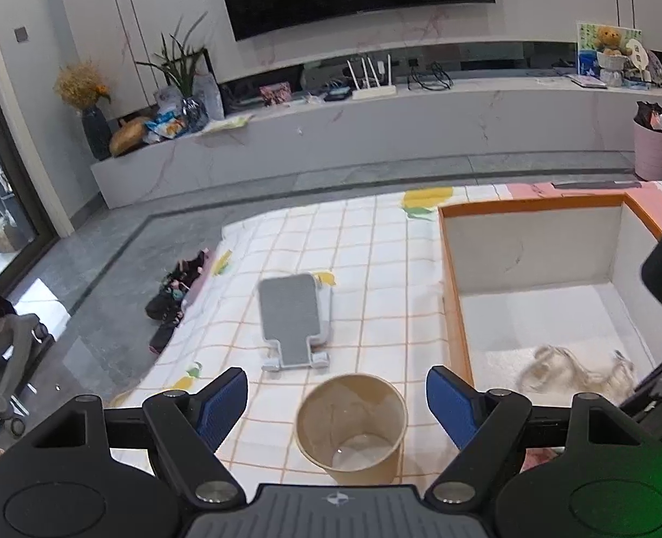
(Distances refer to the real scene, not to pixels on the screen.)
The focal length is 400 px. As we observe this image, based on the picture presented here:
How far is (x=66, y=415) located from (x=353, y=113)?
175.7cm

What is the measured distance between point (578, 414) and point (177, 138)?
2081 millimetres

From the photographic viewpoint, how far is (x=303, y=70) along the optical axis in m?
1.837

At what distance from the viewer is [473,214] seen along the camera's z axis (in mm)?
381

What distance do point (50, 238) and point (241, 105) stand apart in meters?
1.394

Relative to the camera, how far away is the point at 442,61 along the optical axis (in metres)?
1.704

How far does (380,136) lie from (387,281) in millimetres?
1387

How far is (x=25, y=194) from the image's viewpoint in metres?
1.849

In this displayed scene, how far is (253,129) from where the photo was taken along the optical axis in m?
1.784

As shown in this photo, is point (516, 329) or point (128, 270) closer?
point (516, 329)

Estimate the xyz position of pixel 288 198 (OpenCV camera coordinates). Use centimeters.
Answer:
(-18.0, -29.7, 170.2)

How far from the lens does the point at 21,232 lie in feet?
6.542

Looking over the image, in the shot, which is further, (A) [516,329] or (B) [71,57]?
(B) [71,57]

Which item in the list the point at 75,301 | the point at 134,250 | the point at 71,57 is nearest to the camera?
the point at 75,301

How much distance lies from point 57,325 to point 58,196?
1.065 meters

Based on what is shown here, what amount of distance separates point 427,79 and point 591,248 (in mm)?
1610

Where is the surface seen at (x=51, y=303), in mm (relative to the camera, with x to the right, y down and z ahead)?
(-1232, 144, 1486)

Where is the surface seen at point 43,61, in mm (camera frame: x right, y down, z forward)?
(-1700, -1231, 1715)

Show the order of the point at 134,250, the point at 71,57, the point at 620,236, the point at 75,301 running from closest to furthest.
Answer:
the point at 620,236
the point at 75,301
the point at 134,250
the point at 71,57

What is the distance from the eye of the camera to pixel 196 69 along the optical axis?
1.844m

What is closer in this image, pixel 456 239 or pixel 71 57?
pixel 456 239

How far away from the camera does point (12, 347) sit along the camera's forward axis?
3.815ft

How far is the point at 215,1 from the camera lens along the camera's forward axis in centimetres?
163.1
